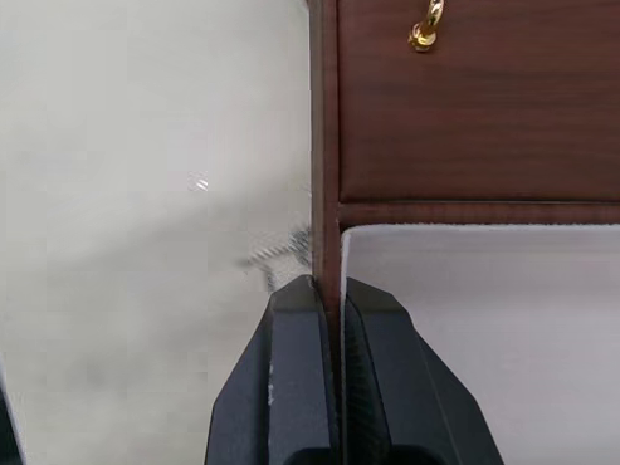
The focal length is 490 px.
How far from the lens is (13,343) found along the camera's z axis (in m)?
0.186

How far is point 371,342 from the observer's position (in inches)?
2.80

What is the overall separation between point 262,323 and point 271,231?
124 millimetres

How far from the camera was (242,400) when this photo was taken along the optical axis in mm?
65

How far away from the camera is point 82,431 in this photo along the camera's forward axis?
179 mm

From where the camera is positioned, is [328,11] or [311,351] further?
[328,11]

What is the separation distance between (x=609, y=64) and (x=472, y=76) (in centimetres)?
2.7

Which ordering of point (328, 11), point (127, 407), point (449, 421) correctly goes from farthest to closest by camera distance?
point (127, 407) > point (328, 11) > point (449, 421)

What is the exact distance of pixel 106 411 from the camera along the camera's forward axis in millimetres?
181

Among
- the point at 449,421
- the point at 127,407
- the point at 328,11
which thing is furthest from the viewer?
the point at 127,407

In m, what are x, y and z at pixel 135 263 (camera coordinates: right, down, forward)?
(-0.071, 0.013, 0.195)

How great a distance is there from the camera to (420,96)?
92 mm

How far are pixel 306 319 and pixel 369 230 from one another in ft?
0.072

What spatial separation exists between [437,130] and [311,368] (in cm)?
5.0

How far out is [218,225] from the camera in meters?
0.200

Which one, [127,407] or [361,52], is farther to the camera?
[127,407]

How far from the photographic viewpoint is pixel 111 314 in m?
0.190

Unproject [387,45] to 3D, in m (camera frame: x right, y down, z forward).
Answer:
(0.014, -0.034, 0.092)

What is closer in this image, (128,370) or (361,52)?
(361,52)

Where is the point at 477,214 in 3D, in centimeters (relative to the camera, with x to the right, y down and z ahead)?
(2.9, -0.3, 8.7)

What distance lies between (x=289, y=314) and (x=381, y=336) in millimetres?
14

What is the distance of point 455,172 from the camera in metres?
0.090

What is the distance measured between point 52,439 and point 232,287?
0.291 feet
